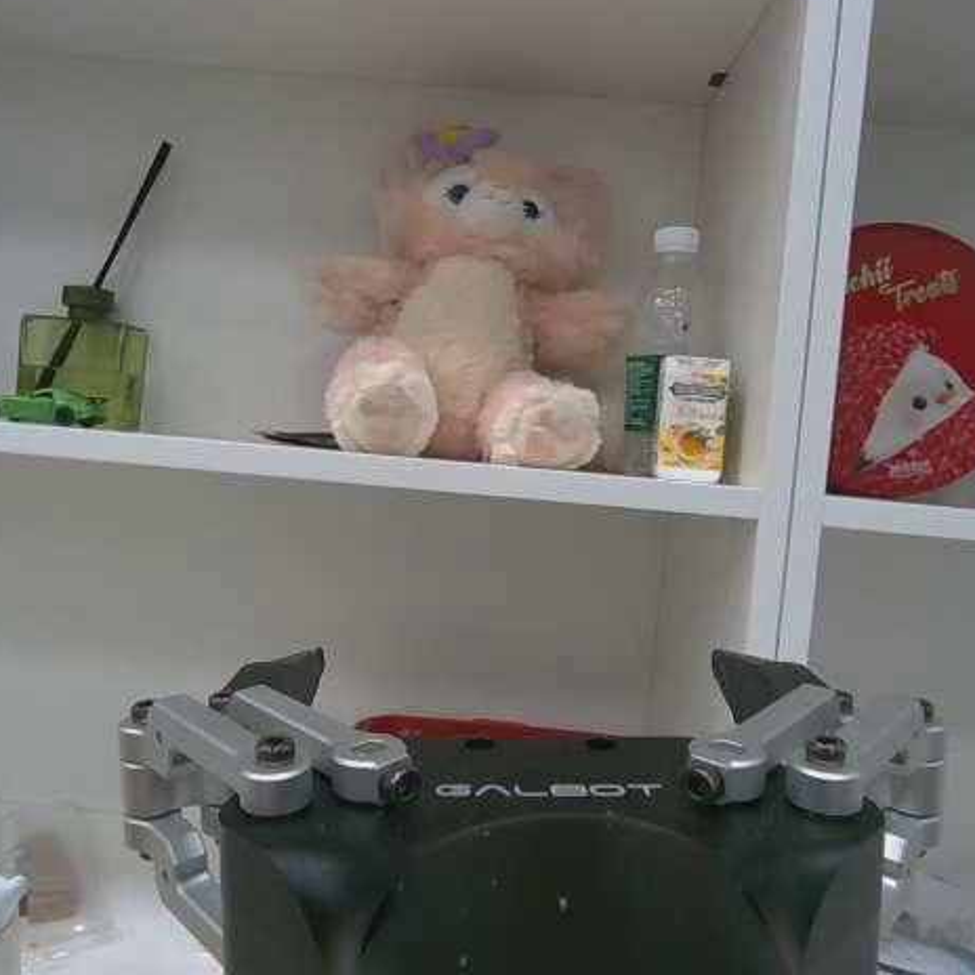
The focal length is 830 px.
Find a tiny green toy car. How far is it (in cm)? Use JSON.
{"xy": [49, 406], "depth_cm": 50.6}
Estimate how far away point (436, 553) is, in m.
0.715
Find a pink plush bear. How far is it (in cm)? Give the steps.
Position in the image: (478, 303)
Endpoints: (316, 281), (619, 306)
Size in the image = sqrt((619 - 316)^2 + (306 - 281)^2) = 304 px
Physical size ≈ 22.4 cm
Distance = focal length * physical size / size in the image = 830 * 22.4 / 304 = 61.2 cm
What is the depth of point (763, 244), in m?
0.514
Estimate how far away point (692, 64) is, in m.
0.634
